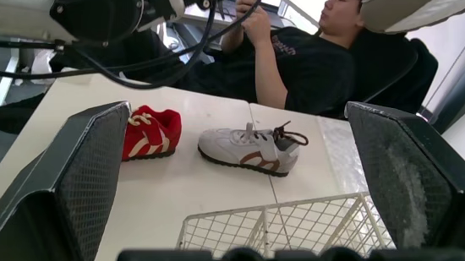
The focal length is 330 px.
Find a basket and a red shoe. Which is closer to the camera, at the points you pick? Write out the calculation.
Basket: pixel (343, 220), depth ≈ 30.2 cm
Red shoe: pixel (153, 132), depth ≈ 48.7 cm
Compare the depths: 30.2 < 48.7
Answer: basket
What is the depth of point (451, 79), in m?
0.943
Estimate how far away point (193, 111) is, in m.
0.657
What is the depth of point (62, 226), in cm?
6.3
